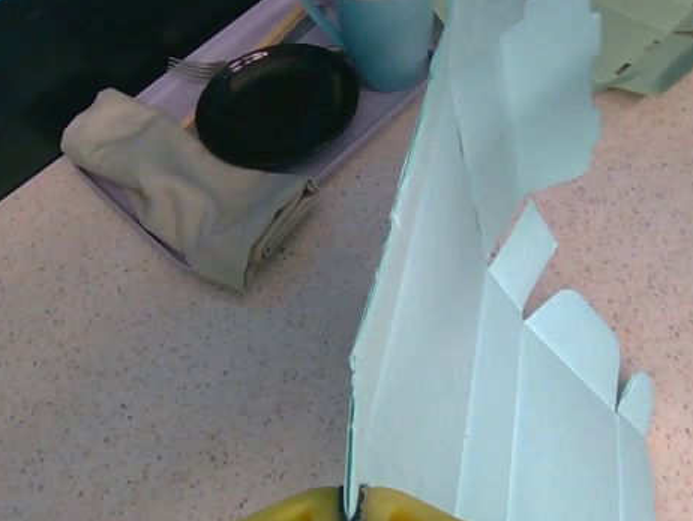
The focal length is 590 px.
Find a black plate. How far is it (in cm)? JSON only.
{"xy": [276, 102], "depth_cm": 53.4}
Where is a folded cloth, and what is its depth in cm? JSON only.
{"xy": [186, 188], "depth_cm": 45.2}
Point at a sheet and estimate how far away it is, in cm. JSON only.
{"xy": [494, 383], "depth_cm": 25.5}
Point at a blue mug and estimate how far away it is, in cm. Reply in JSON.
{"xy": [378, 15], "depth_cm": 45.2}
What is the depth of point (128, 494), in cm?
39.9
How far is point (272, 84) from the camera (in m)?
0.546
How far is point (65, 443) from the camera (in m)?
0.424
